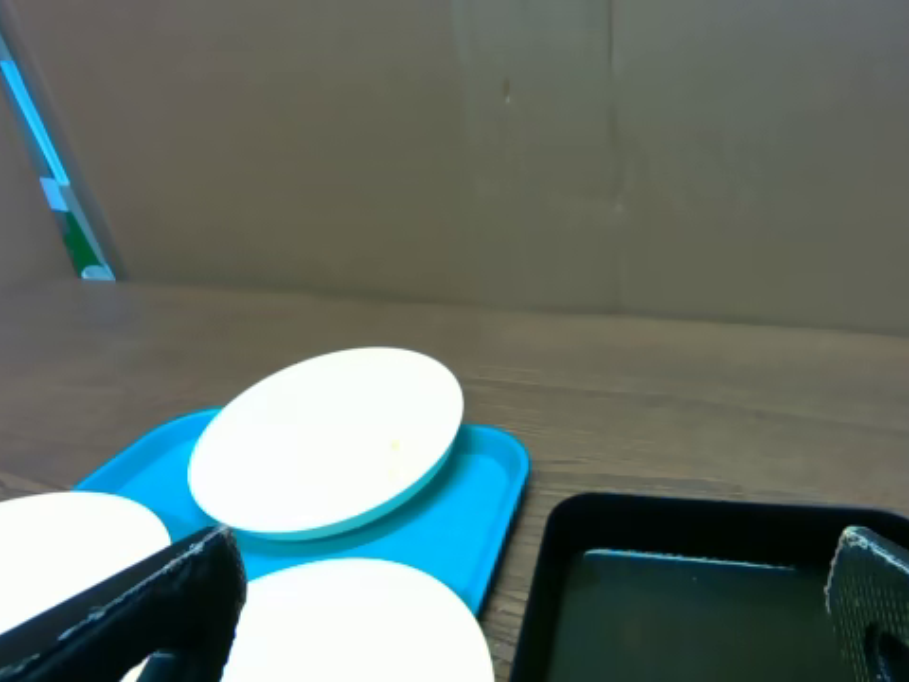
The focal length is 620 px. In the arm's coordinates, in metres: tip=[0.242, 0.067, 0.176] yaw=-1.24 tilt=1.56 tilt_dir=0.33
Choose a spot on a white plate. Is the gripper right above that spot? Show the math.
White plate: at (322, 448)
Spot straight below the gripper: below the image
Gap right in the image ≈ -0.167 m
Gap up in the image ≈ 0.292 m
Image right, in the arm's axes = (cos(yaw), sin(yaw)) = (cos(-1.24), sin(-1.24)) = (0.325, -0.946)
Image up, in the arm's axes = (-sin(yaw), cos(yaw)) = (0.946, 0.325)
Move = gap right × image right + gap up × image up = -0.167 × (0.325, -0.946) + 0.292 × (0.946, 0.325) = (0.222, 0.253) m
Target = tip + move = (0.242, 0.067) + (0.222, 0.253) = (0.464, 0.320) m
Length of the move = √(0.222² + 0.253²) = 0.337 m
Lined up (within 0.02 m)? 0.337 ≥ 0.02, so no
